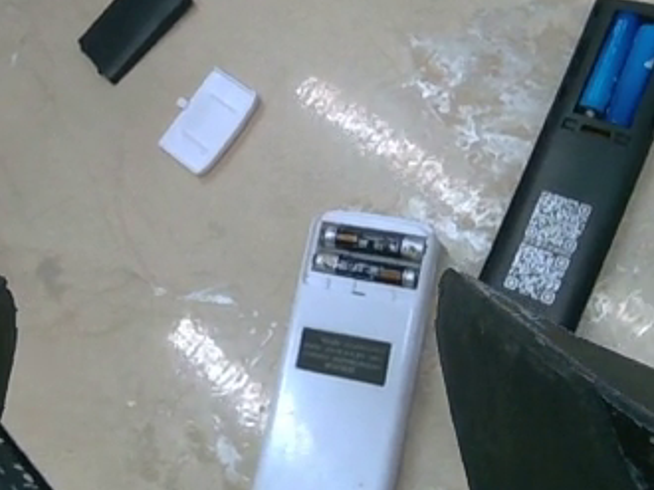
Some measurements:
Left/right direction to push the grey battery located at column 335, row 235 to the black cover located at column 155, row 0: left.
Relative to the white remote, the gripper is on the left.
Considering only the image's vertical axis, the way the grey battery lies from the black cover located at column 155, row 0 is down.
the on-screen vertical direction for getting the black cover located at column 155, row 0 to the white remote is down
